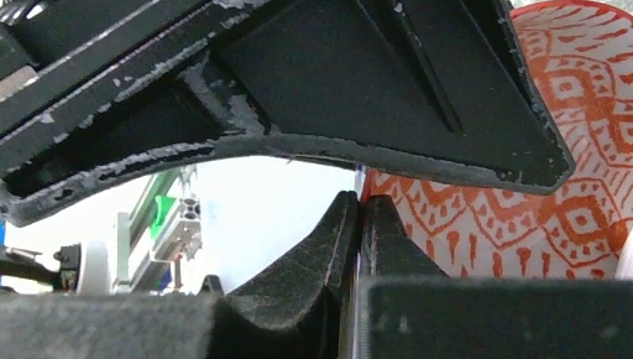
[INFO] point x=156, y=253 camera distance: 78.8 cm
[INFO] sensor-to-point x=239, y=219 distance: 61.4 cm
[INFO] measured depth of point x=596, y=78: 17.0 cm
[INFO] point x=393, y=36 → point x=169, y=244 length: 69.4 cm
